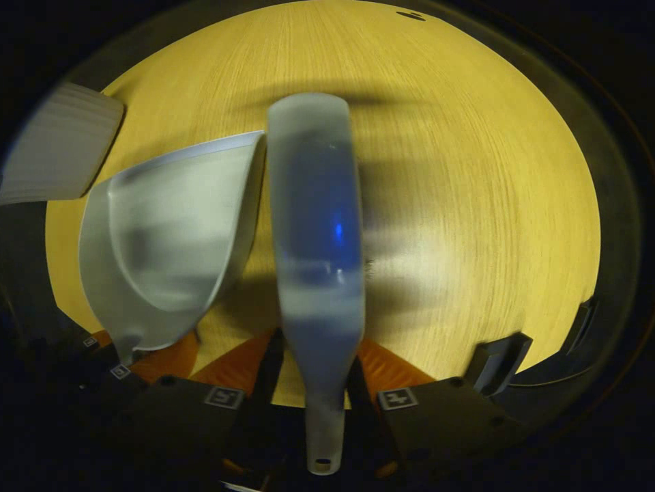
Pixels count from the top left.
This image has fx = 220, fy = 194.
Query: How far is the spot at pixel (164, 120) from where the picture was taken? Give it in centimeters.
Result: approximately 13.6 cm
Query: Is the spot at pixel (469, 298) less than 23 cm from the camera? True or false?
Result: true
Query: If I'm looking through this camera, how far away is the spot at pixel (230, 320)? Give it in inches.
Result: approximately 5.6 in
